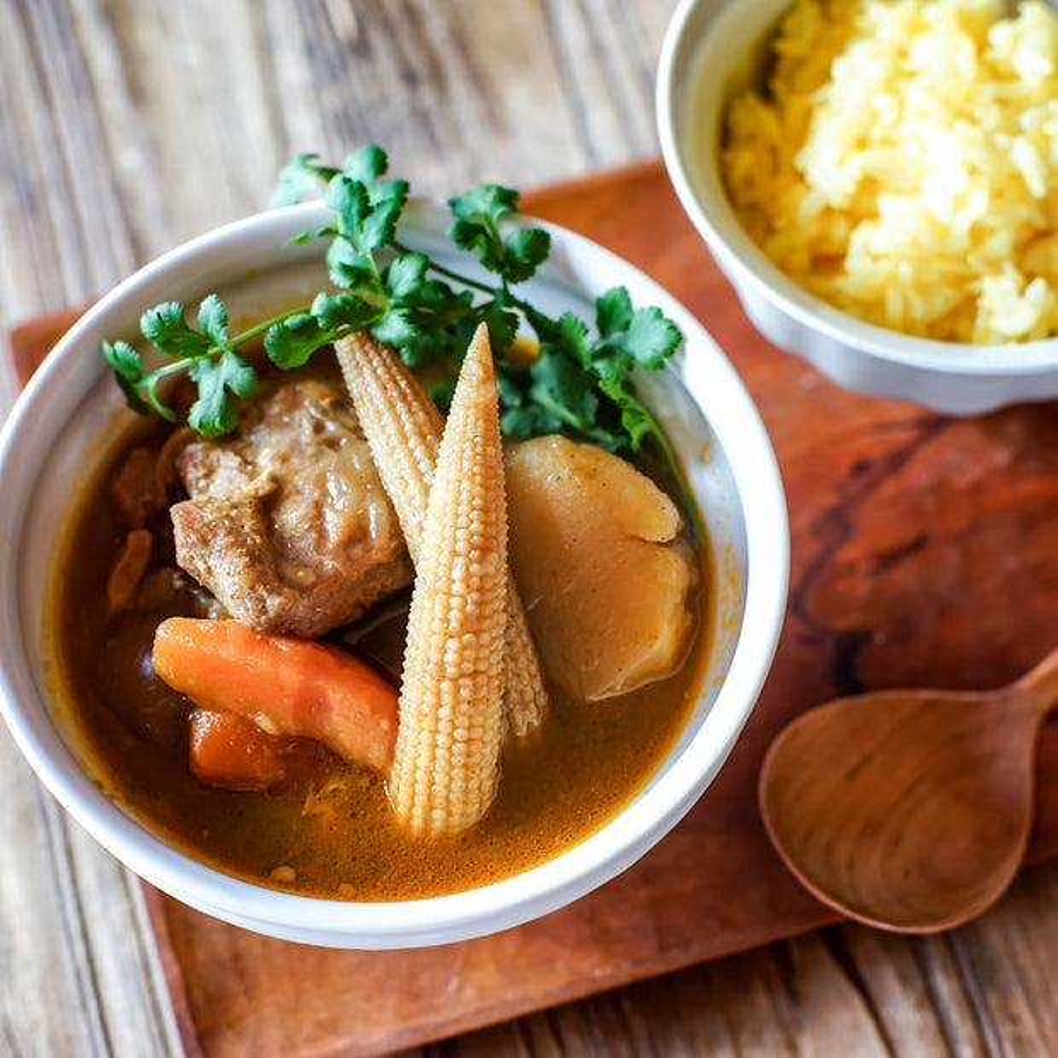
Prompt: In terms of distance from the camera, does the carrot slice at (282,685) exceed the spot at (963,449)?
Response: nope

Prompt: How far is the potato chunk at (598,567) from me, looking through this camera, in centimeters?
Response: I'd estimate 36.0 cm.

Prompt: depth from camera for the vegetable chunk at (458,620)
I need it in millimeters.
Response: Close to 341 mm.

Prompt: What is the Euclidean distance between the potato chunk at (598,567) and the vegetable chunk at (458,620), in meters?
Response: It comes to 0.033 m.

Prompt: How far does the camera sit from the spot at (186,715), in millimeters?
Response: Its depth is about 360 mm.

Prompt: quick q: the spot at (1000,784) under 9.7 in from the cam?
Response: nope

